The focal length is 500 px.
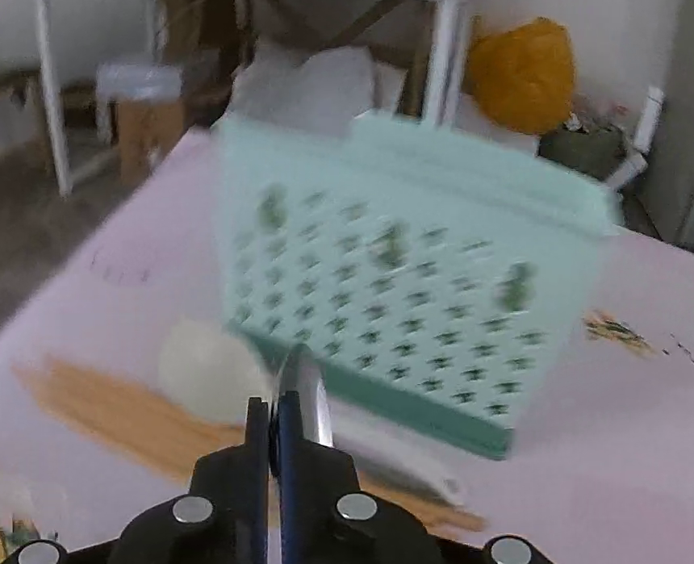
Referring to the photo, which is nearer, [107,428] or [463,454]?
[107,428]

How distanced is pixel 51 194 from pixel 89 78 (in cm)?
81.4

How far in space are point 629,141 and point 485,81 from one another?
0.73 m

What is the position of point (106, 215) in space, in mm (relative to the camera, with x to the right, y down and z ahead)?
(-686, -195, 1299)

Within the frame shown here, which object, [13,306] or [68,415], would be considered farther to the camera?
[13,306]

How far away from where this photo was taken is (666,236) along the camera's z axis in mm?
1619

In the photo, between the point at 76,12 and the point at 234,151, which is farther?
the point at 76,12

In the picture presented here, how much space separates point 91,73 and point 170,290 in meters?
2.04

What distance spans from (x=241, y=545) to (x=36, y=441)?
218mm

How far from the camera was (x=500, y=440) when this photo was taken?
10.22 inches

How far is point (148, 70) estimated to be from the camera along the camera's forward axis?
4.004 ft

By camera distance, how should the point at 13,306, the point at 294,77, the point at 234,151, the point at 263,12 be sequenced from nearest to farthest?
the point at 234,151, the point at 13,306, the point at 294,77, the point at 263,12

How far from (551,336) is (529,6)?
202.6 cm

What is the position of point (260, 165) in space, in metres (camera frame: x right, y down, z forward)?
(-0.039, -0.054, 0.222)

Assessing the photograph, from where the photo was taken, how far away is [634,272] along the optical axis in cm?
47.0

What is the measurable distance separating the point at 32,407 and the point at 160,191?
0.928ft

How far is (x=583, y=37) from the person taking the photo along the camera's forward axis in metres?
1.72

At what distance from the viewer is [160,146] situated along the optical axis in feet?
4.44

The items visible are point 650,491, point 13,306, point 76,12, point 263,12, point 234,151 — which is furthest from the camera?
point 263,12

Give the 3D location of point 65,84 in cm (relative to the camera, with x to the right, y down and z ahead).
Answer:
(-116.4, -86.2, 174.7)

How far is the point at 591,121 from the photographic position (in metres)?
1.69

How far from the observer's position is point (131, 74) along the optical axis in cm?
123.0

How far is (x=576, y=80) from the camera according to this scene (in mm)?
1814
